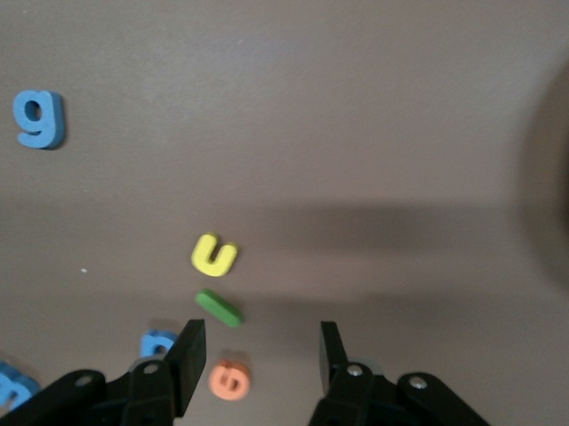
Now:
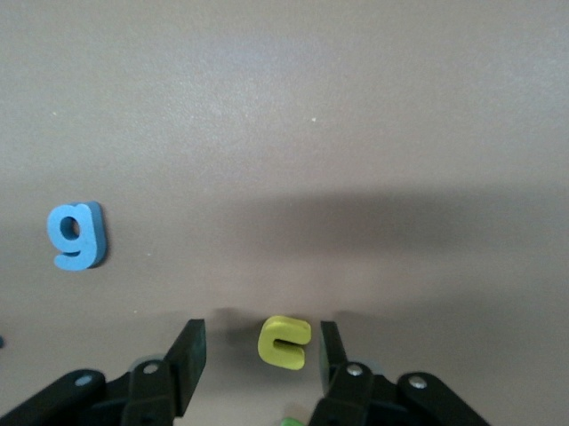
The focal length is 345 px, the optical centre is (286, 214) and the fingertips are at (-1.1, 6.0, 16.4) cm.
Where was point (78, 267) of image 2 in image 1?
[37, 145]
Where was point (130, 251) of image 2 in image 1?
[84, 139]
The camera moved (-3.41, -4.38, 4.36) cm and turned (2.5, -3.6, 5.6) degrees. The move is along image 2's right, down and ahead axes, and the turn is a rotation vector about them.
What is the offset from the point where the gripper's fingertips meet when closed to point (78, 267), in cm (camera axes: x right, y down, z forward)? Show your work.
Same point in image 1: (37, 145)
Lens distortion: small
Without the rotation = (37, 145) rotated by (-2.5, 3.6, -5.6) degrees = (65, 185)
Parallax in y = 185 - 267 = -82 px
Pixels from centre = 185 - 214 = -29 px
Depth = (focal length · move down - pixels from centre · move ahead) / parallax = (345 · (-4.38) - (-29) · 4.36) / (-82) = (-1511.1 - (-126.44)) / (-82) = -1384.66 / (-82) = 16.9 cm
Right of the camera = (x - centre x) · depth / focal length = (78 - 286) · 16.9 / 345 = -10.2 cm
Down from the camera = (y - centre y) · depth / focal length = (267 - 214) · 16.9 / 345 = 2.6 cm
From the fingertips = (right, down, depth) - fingertips = (-10.2, 2.6, 16.9) - (-1.1, 6.0, 16.4) = (-9.1, -3.4, 0.5) cm
Between the fingers? no
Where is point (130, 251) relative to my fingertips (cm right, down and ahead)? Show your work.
Same point in image 1: (84, 139)
Lens distortion: small
Without the rotation = (84, 139) rotated by (-2.5, 3.6, -5.6) degrees = (108, 175)
Parallax in y = 175 - 251 = -76 px
Pixels from centre = 175 - 214 = -39 px
Depth = (focal length · move down - pixels from centre · move ahead) / parallax = (345 · (-4.38) - (-39) · 4.36) / (-76) = (-1511.1 - (-170.04)) / (-76) = -1341.06 / (-76) = 17.6 cm
Right of the camera = (x - centre x) · depth / focal length = (130 - 286) · 17.6 / 345 = -8.0 cm
Down from the camera = (y - centre y) · depth / focal length = (251 - 214) · 17.6 / 345 = 1.9 cm
From the fingertips = (right, down, depth) - fingertips = (-8.0, 1.9, 17.6) - (-1.1, 6.0, 16.4) = (-6.9, -4.1, 1.2) cm
Between the fingers? no
